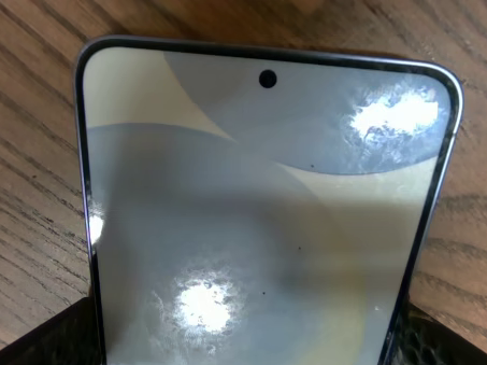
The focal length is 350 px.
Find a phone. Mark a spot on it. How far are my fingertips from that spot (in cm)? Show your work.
Where the fingertips would meet: at (246, 318), depth ≈ 9.5 cm
Phone: at (265, 152), depth ≈ 7.1 cm
Forward = object depth - fingertip depth = 7.1 - 9.5 = -2.4 cm
Right of the fingertips ≈ 0.4 cm
Down from the fingertips ≈ -4.2 cm
Distance = √(forward² + right² + down²) = √((-2.4)² + 0.4² + (-4.2)²) = 4.9 cm
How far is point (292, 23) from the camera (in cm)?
7.0
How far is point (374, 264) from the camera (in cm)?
7.9
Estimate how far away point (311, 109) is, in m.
0.069
